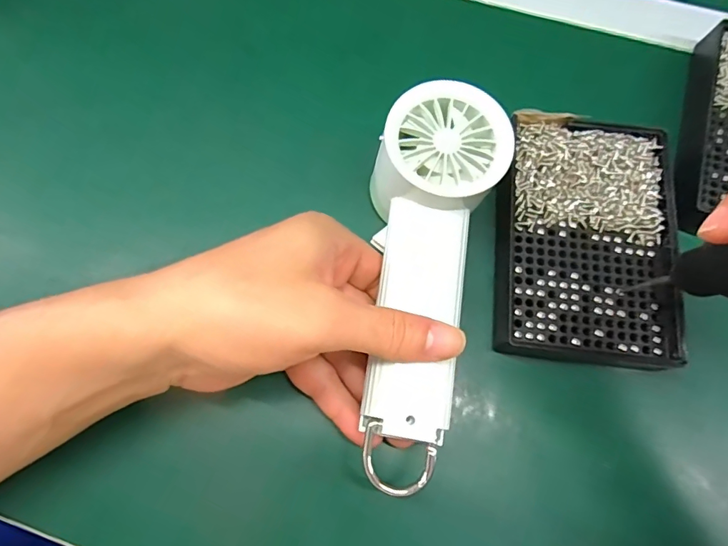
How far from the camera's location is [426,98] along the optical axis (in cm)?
23.5

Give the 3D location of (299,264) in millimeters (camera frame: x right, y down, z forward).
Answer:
(-27, -4, 185)

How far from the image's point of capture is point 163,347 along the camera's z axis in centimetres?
17.3

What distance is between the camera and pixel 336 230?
209 mm

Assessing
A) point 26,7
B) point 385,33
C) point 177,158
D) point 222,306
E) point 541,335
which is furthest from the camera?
point 385,33

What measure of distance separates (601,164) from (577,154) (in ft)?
0.046

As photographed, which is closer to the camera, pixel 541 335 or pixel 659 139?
pixel 541 335

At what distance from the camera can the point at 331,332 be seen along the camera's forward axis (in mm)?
180

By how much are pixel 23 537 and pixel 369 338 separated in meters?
0.787

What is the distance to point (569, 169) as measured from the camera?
273 millimetres

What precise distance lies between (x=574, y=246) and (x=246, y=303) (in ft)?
0.619

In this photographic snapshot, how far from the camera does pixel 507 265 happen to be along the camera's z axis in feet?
0.871

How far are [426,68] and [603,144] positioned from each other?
24.5cm

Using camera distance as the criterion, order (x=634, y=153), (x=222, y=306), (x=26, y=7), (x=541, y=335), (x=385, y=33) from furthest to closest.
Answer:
1. (x=385, y=33)
2. (x=26, y=7)
3. (x=634, y=153)
4. (x=541, y=335)
5. (x=222, y=306)

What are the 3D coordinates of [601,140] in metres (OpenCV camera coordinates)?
(0.136, -0.076, 0.278)

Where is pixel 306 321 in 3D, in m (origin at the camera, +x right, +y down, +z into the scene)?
(-0.022, 0.019, 0.175)

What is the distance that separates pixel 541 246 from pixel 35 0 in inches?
15.66

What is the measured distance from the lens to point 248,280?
0.175 meters

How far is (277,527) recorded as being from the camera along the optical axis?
0.233m

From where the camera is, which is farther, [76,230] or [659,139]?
[76,230]

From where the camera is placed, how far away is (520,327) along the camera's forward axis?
0.252 metres

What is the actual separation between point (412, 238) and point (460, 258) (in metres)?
0.025

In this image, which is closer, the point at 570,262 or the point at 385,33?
the point at 570,262
